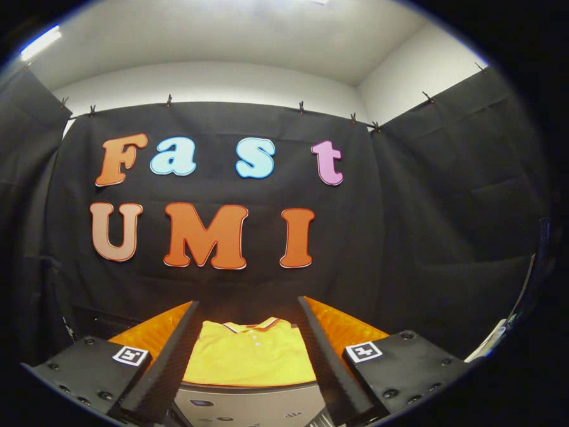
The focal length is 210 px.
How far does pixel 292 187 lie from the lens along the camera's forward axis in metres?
1.050

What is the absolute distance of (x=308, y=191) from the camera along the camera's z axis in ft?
3.530

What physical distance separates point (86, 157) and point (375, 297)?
6.384 ft

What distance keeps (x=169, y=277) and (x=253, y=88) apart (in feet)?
5.339

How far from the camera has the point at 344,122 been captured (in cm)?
130.5

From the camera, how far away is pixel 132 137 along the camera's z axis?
0.861 m

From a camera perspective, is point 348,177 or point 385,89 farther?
point 385,89

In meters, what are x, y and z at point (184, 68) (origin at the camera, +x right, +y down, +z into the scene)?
(-0.775, -1.463, 1.222)

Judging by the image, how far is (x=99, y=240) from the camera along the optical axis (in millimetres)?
716

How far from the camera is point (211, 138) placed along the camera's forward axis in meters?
0.990

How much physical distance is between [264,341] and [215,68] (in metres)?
2.093

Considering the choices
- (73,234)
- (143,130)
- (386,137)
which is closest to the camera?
(73,234)

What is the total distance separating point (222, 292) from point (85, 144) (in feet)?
4.096

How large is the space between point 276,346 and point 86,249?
99.3 centimetres

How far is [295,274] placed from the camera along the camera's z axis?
3.147 feet

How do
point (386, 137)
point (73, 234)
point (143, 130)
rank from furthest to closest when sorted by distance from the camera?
point (386, 137)
point (143, 130)
point (73, 234)

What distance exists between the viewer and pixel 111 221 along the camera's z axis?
0.756 m

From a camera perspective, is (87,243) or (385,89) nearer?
(87,243)

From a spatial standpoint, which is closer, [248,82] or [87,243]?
[87,243]

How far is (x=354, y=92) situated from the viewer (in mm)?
1794

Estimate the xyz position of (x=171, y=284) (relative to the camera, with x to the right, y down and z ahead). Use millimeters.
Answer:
(-497, 370, 787)

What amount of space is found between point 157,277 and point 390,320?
50.41 inches

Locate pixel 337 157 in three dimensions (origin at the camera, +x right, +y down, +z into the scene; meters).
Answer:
(0.326, -0.379, 1.190)
